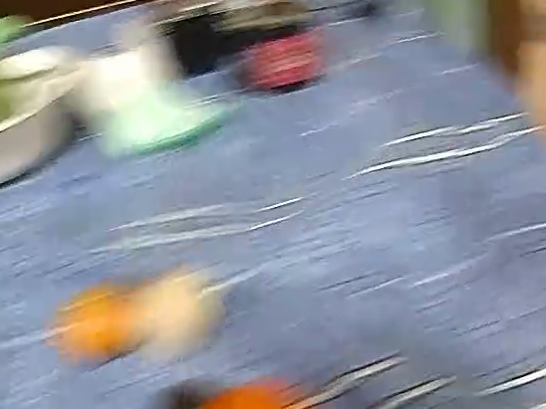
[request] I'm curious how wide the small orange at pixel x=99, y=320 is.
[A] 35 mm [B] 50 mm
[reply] [A]
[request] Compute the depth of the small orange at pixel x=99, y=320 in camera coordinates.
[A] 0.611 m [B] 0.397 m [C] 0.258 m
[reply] [C]
